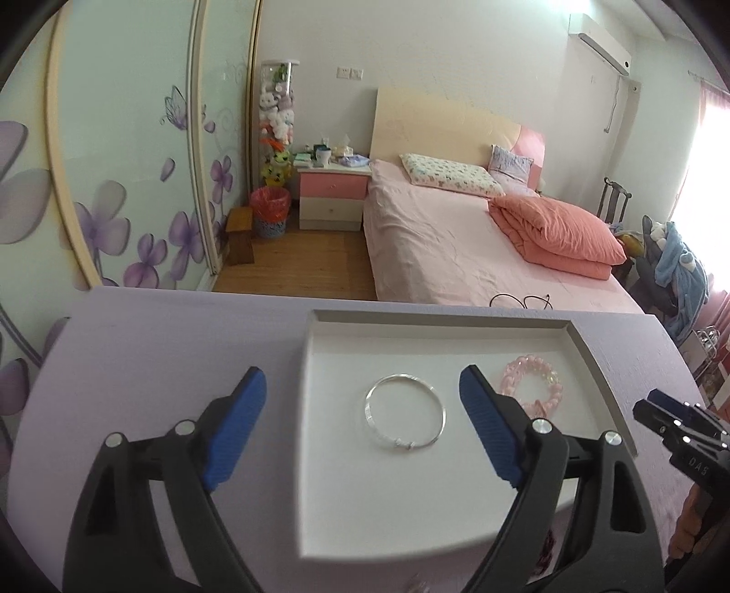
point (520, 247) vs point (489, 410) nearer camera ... Point (489, 410)
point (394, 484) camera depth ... 17.3 cm
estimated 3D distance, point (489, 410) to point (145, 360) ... 29.5 cm
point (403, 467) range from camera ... 18.4 cm
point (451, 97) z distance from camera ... 159.7 cm
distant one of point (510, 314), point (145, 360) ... Point (510, 314)
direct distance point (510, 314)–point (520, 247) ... 107.8 cm
